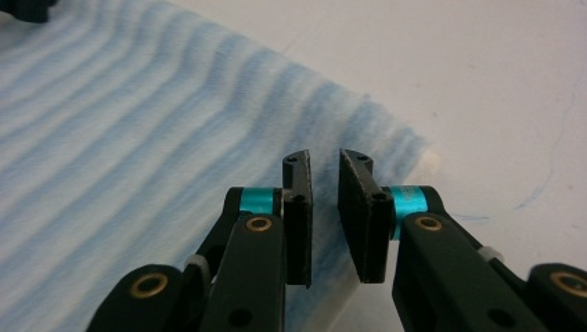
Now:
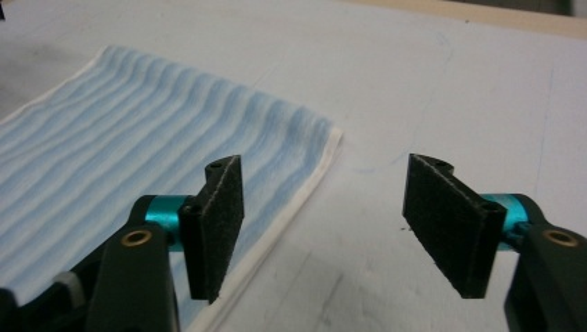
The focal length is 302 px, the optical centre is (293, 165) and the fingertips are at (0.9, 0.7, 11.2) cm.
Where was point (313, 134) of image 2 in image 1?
[384, 147]
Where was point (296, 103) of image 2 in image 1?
[356, 89]
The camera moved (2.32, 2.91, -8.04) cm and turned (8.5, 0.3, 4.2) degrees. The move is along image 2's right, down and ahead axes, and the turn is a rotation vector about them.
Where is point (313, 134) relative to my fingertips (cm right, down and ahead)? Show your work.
Match in image 1: (384, 147)
Lens distortion: small
Corrected for the turn = (384, 147) rotated by (-8.5, -0.3, -4.2) degrees = (382, 185)
Shift in x = 382 − 313 = 69 px
Pixels from centre = 382 − 293 = 89 px
Depth = (focal length × move right − pixels from centre × move ahead) ÷ shift = (302 × 2.32 − 89 × (-8.04)) ÷ 69 = (700.64 − (-715.56)) ÷ 69 = 1416.2 ÷ 69 = 20.5 cm
Right of the camera = (x − centre x) × depth ÷ focal length = (313 − 293) × 20.5 ÷ 302 = 1.4 cm
Down from the camera = (y − centre y) × depth ÷ focal length = (134 − 165) × 20.5 ÷ 302 = -2.1 cm
Offset = (right, down, depth) − fingertips = (1.4, -2.1, 20.5) − (0.9, 0.7, 11.2) = (0.5, -2.8, 9.3) cm
Between the fingers? no
